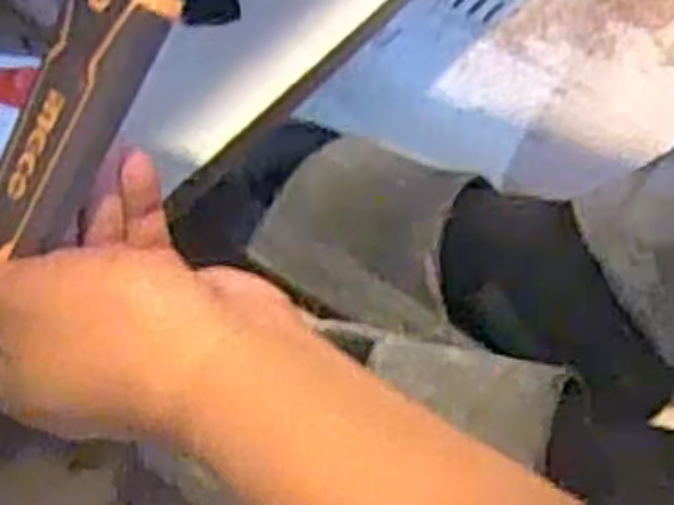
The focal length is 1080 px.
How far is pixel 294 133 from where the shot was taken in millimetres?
671

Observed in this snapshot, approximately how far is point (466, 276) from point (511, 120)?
213 mm

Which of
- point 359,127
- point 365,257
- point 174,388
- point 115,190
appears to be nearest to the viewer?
point 174,388

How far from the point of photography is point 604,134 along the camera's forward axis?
0.78m

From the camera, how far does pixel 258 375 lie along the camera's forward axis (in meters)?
0.30

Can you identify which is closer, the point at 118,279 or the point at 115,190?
the point at 118,279

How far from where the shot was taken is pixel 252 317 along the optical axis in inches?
12.80

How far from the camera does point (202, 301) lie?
32.0cm

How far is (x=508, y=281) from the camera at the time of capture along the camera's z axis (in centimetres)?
60.7

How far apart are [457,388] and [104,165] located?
0.775 ft

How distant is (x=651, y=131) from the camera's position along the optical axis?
78.8cm

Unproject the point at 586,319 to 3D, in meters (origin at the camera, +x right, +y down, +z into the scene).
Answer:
(0.136, 0.038, 0.608)

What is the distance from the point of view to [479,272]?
1.987ft

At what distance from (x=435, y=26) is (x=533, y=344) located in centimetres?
33.1

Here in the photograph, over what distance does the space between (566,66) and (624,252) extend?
0.30 meters

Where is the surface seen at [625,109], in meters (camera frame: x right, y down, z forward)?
(0.203, -0.100, 0.805)

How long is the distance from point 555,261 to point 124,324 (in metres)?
0.35

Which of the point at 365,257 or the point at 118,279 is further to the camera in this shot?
the point at 365,257

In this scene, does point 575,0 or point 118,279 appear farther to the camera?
point 575,0

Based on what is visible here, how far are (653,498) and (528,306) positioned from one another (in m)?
0.15

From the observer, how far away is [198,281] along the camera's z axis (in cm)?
33.0

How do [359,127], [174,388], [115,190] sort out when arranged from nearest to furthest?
[174,388], [115,190], [359,127]

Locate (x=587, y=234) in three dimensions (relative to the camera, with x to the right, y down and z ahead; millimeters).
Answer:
(125, -8, 562)
